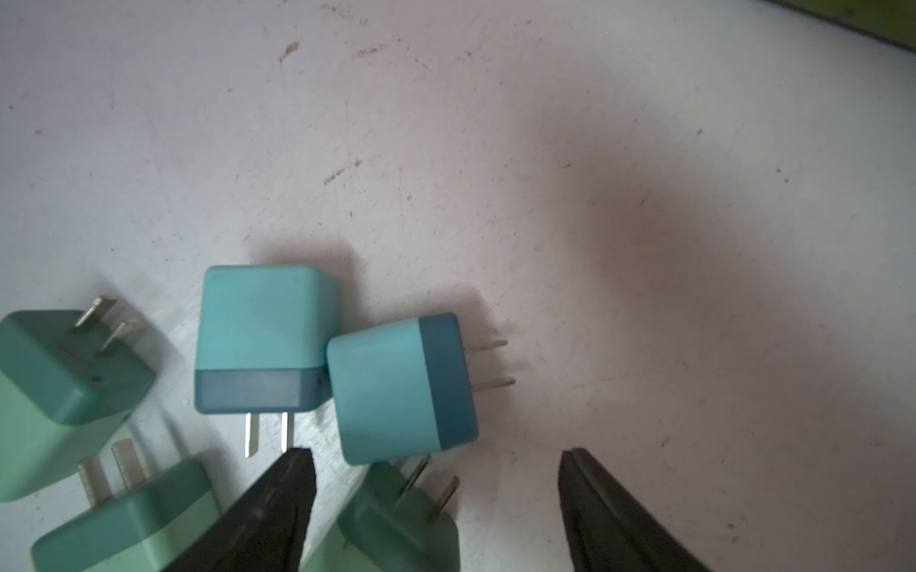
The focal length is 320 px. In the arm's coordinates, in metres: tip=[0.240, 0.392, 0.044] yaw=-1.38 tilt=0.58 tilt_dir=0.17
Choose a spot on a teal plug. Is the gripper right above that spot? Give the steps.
Teal plug: at (400, 386)
Spot straight below the gripper: (447, 461)
Offset right in the picture ~ -0.014 m
Offset up in the picture ~ 0.021 m
Picture right, in the arm's axes = (cos(yaw), sin(yaw)) = (cos(-1.38), sin(-1.38)) = (0.190, -0.982)
Picture up, in the arm's axes = (-sin(yaw), cos(yaw)) = (0.982, 0.190)
Move = offset right * picture right + offset up * picture up = -0.014 * (0.190, -0.982) + 0.021 * (0.982, 0.190) = (0.018, 0.018) m
Target = tip + move = (0.240, 0.392) + (0.018, 0.018) = (0.258, 0.410) m
Length of the move = sqrt(0.018**2 + 0.018**2) = 0.025 m
Lined up (within 0.02 m)? 0.025 >= 0.02, so no
